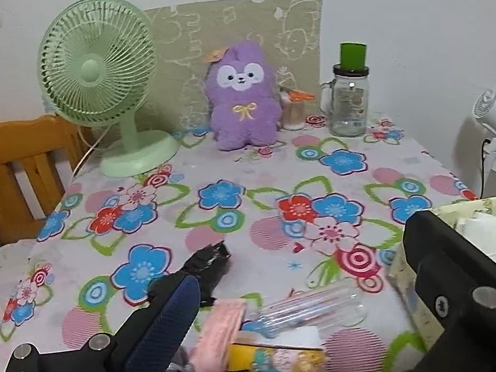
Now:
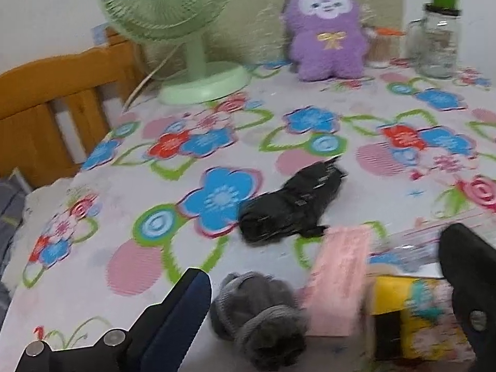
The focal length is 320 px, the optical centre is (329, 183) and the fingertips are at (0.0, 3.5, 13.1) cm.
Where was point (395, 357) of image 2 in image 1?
out of view
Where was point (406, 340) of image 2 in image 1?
out of view
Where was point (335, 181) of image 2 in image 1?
[221, 261]
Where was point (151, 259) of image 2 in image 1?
[92, 322]
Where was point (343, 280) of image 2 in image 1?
[218, 343]
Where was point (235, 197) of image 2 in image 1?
[151, 272]
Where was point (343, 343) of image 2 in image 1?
out of view
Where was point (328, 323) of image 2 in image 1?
out of view
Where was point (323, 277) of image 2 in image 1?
[205, 340]
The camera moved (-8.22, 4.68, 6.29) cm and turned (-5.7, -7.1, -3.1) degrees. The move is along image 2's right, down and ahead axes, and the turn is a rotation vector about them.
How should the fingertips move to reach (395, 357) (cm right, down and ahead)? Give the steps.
Same point in image 1: out of view, so can't triangulate
Depth by eye ≈ 15.9 cm
Right of the camera ≈ 3.7 cm
Down from the camera ≈ 9.8 cm
From the fingertips = (right, down, depth) − fingertips = (3.7, 9.8, 15.9) − (0.0, 3.5, 13.1) = (3.7, 6.3, 2.8) cm
Between the fingers? no
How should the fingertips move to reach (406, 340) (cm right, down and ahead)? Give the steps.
Same point in image 1: out of view, so can't triangulate
Depth by eye ≈ 16.1 cm
Right of the camera ≈ 4.3 cm
Down from the camera ≈ 8.8 cm
From the fingertips = (right, down, depth) − fingertips = (4.3, 8.8, 16.1) − (0.0, 3.5, 13.1) = (4.3, 5.3, 3.0) cm
Between the fingers? no
